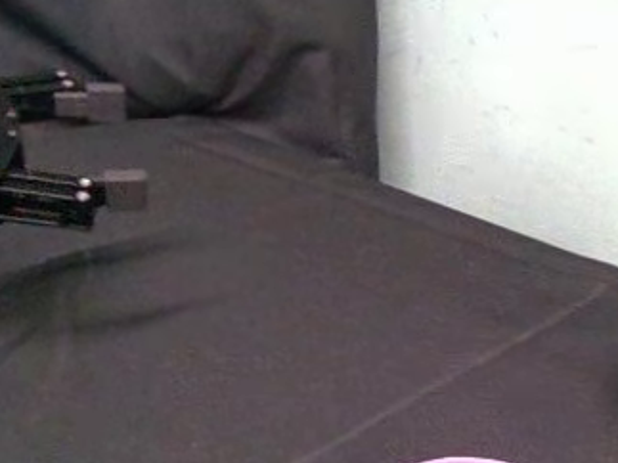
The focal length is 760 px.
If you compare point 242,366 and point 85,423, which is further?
point 242,366

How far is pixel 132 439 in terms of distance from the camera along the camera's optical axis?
1.097ft

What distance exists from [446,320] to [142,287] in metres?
0.187

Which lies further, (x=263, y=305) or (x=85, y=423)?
(x=263, y=305)

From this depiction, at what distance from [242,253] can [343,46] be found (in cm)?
38.4

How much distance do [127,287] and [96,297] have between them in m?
0.019

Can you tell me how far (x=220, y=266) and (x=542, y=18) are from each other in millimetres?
492

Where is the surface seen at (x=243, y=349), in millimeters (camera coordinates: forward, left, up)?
(402, 34, -63)

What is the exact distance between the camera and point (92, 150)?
0.763 meters

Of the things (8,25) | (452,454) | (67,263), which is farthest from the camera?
(8,25)

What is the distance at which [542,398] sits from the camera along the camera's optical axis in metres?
0.342

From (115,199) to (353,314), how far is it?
143 mm

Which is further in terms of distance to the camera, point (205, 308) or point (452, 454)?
point (205, 308)

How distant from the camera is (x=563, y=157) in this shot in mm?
817

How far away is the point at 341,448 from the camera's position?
318 mm

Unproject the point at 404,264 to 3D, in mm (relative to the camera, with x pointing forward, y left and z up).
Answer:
(492, -63, -22)

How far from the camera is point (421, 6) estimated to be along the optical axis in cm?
95.1

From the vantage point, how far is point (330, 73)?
837 millimetres

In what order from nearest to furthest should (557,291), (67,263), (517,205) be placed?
(557,291)
(67,263)
(517,205)

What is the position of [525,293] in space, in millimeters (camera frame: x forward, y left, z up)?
(444, -131, -37)

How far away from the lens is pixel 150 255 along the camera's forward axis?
1.714 feet

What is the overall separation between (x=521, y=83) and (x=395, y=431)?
0.610 meters

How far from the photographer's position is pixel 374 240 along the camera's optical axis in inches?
20.95
